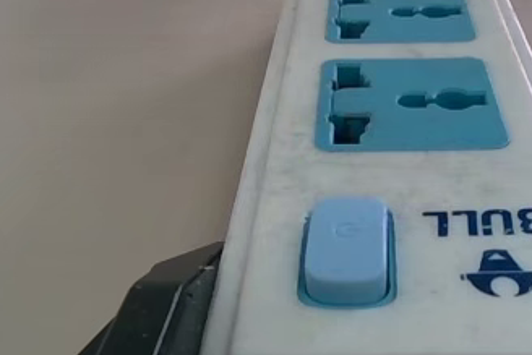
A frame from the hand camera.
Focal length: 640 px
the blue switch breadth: 1 cm.
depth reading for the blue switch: 8 cm.
